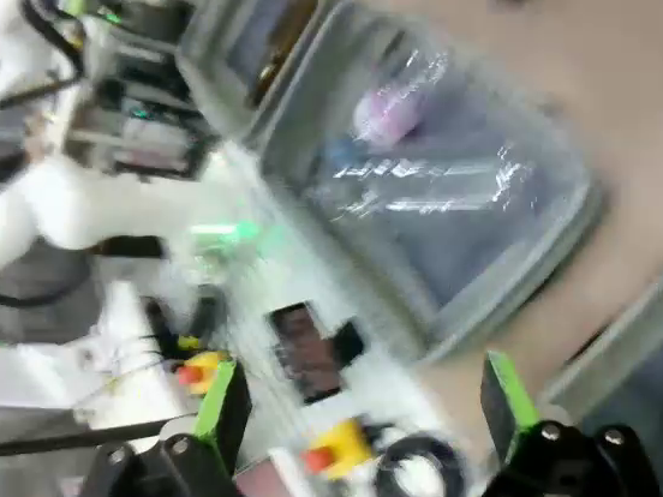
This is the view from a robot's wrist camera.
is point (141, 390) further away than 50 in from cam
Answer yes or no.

No.

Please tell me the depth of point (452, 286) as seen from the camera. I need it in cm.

Approx. 39.0 cm.

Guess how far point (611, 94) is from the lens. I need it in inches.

Approx. 11.8 in.

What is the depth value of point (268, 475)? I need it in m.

Approx. 0.682 m.

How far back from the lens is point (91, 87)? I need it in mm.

Approx. 1801 mm.

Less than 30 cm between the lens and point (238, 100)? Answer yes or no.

No.

